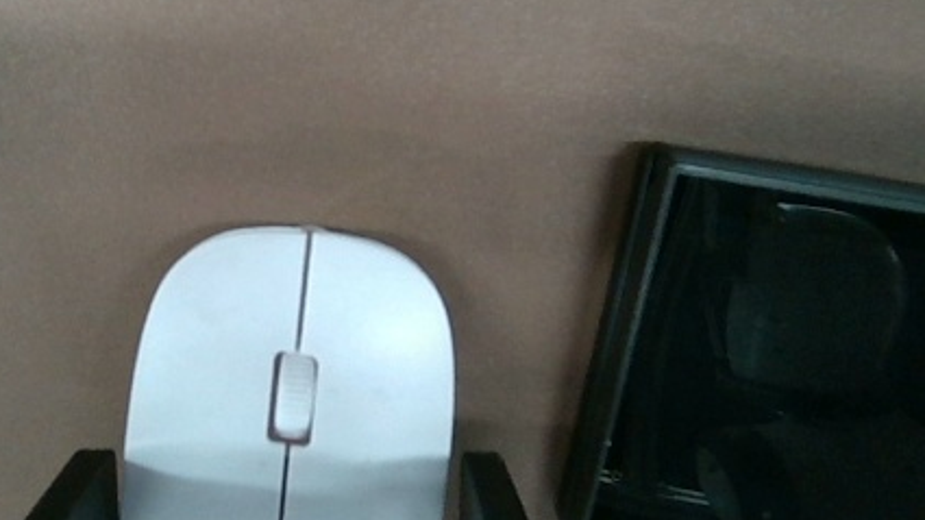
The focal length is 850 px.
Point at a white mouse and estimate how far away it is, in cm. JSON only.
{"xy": [292, 399], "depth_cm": 14.6}
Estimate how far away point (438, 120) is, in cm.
15.3
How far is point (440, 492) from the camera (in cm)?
14.8
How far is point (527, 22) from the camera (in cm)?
15.0
